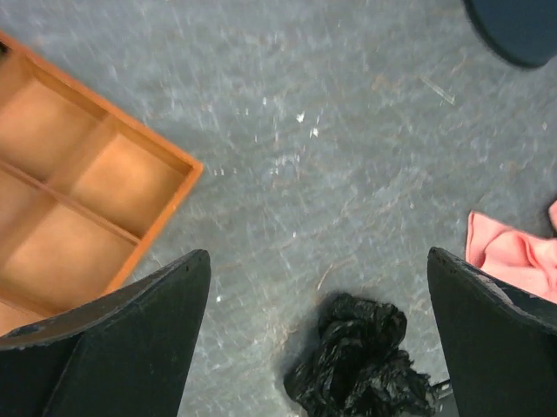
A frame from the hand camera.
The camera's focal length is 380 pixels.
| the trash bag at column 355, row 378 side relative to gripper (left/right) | Right. |
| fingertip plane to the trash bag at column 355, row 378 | 1.9 cm. |
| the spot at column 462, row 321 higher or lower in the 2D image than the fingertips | Lower. |
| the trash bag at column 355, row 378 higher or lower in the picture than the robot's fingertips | Lower. |
